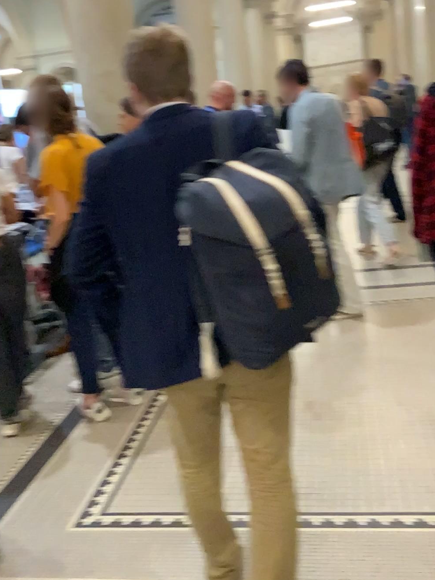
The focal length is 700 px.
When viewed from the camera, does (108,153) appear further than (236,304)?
Yes

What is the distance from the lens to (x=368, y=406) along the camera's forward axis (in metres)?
3.48

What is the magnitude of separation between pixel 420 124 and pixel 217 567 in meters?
1.89

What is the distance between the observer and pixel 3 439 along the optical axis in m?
3.57

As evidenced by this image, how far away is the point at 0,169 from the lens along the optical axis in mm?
3400

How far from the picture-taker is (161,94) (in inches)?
71.8

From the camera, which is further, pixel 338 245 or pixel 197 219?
pixel 338 245

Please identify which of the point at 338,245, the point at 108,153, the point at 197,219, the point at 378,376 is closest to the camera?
the point at 197,219

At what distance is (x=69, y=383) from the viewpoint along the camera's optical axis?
169 inches

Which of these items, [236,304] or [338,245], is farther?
[338,245]

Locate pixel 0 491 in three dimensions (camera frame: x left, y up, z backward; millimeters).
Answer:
(937, -872, -3015)

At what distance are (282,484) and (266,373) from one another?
319 mm

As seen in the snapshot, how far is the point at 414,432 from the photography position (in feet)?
10.3

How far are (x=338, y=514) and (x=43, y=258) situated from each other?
1981 mm

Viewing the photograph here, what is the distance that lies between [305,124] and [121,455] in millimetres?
2433

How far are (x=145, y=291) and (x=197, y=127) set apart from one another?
0.44m

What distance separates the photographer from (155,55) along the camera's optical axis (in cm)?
180

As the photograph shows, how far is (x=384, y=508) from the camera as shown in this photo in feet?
8.54

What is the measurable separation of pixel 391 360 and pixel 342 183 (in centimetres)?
130

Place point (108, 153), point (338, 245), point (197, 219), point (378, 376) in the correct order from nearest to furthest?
point (197, 219) < point (108, 153) < point (378, 376) < point (338, 245)

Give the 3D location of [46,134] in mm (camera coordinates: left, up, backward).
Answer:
(942, 860, -3817)

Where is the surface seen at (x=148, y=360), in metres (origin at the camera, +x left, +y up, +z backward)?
(0.18, -0.18, -1.78)

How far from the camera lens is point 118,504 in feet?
9.27
